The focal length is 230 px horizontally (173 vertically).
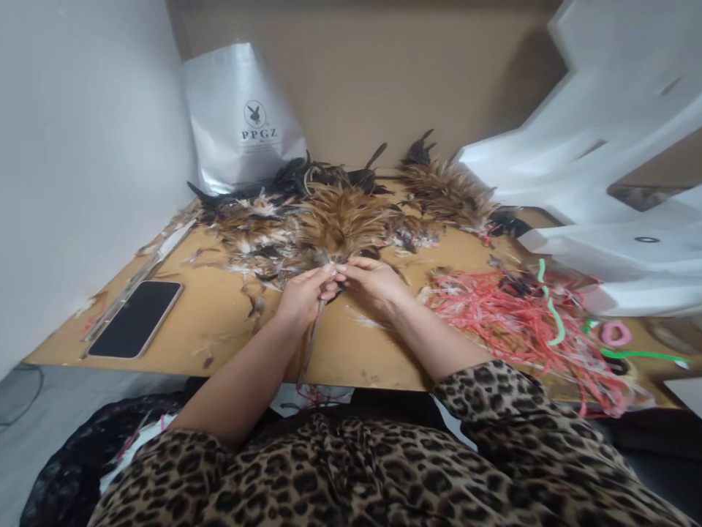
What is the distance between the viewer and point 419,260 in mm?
511

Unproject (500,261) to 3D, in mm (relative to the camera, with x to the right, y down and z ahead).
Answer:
(301, -5, 542)

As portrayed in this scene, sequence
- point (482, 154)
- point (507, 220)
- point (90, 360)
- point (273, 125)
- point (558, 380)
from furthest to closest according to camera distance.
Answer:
point (482, 154)
point (507, 220)
point (273, 125)
point (558, 380)
point (90, 360)

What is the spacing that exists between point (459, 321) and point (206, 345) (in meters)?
0.401

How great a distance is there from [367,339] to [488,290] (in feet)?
0.814

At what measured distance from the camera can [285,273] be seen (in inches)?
16.33

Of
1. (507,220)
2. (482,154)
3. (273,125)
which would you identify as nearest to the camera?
(273,125)

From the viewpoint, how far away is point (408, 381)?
0.336m

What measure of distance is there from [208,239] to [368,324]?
40.8cm

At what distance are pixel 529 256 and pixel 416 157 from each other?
1.552ft

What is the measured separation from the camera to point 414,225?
549 millimetres

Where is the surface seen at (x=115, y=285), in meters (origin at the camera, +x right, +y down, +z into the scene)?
(-0.438, 0.054, 0.361)

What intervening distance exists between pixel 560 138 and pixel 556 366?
0.714 meters

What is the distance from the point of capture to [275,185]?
0.552 meters

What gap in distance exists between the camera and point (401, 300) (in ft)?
1.049

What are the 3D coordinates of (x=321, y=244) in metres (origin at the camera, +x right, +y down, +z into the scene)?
(-0.045, -0.036, 0.333)

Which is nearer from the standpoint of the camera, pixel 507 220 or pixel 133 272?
pixel 133 272

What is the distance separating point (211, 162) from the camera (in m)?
0.495

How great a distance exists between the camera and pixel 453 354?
1.018ft

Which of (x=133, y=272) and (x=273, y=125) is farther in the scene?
(x=273, y=125)

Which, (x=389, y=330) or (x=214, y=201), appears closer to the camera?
(x=389, y=330)

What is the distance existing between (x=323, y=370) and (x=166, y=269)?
1.273ft

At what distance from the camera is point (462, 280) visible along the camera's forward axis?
1.553ft
